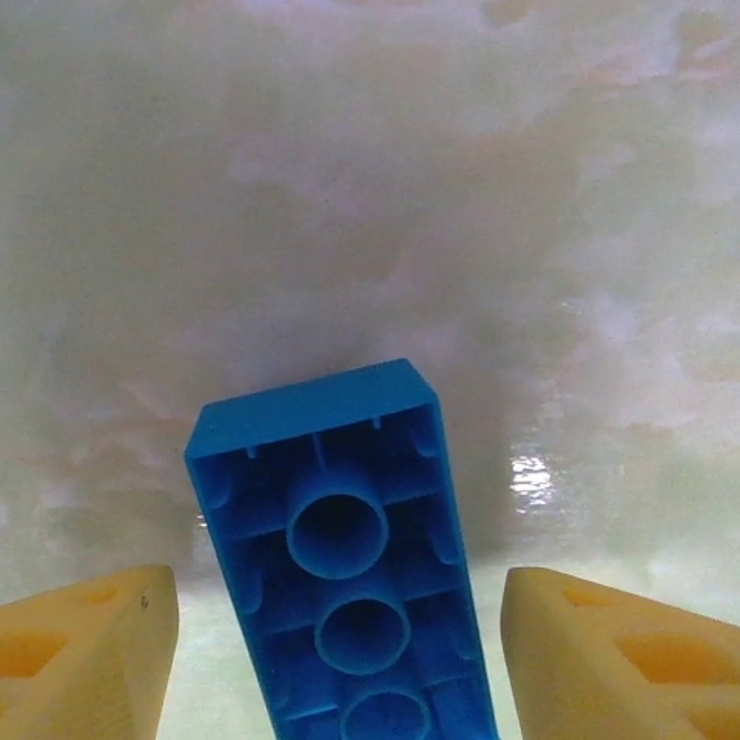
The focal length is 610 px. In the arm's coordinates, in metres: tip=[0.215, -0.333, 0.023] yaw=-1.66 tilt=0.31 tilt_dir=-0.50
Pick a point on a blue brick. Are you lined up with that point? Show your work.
Blue brick: at (324, 463)
Spot straight below the gripper: (338, 558)
Gap right in the picture ≈ -0.003 m
Gap up in the picture ≈ 0.021 m
Picture right, in the arm's axes = (cos(yaw), sin(yaw)) = (cos(-1.66), sin(-1.66)) = (-0.089, -0.996)
Picture up, in the arm's axes = (-sin(yaw), cos(yaw)) = (0.996, -0.089)
Move = gap right × picture right + gap up × picture up = -0.003 × (-0.089, -0.996) + 0.021 × (0.996, -0.089) = (0.021, 0.001) m
New position = tip + move = (0.215, -0.333) + (0.021, 0.001) = (0.236, -0.332) m
Length of the move = √(0.021² + 0.001²) = 0.021 m
Lined up (within 0.02 m)? 0.021 ≥ 0.02, so no
